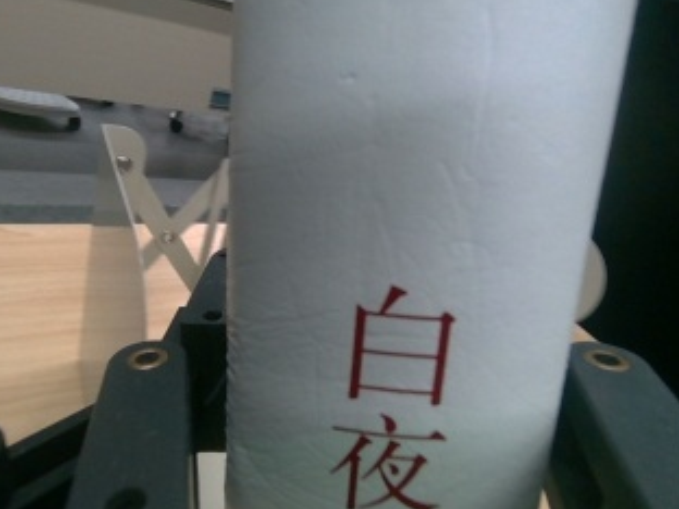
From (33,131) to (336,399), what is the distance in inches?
77.45

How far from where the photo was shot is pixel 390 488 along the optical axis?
6.7 centimetres

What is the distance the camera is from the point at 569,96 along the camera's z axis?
52 mm

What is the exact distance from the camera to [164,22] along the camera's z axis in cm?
128.2

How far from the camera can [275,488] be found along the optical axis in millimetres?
68

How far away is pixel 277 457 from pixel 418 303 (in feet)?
0.100

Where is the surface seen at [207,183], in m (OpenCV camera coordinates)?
(-0.081, -0.043, 0.284)

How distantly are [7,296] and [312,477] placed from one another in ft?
1.165

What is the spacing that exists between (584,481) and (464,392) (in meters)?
0.023

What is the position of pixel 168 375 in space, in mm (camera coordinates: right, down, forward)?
(-26, 18, 69)

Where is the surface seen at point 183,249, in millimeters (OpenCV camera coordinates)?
(-101, -3, 297)

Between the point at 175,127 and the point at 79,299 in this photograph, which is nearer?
the point at 79,299

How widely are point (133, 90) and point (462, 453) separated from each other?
59.72 inches

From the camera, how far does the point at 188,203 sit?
11.14 inches

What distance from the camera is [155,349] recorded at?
0.075 meters

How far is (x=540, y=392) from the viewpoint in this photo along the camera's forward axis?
0.065m

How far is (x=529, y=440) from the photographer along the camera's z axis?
0.067m

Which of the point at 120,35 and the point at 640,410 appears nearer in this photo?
the point at 640,410

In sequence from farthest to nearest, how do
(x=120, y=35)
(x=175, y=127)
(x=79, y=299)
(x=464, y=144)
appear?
1. (x=175, y=127)
2. (x=120, y=35)
3. (x=79, y=299)
4. (x=464, y=144)

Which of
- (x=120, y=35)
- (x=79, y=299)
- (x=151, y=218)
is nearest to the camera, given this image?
(x=151, y=218)

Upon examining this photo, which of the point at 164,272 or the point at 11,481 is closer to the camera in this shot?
the point at 11,481

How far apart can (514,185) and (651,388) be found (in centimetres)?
3.7

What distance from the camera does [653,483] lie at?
0.178 feet
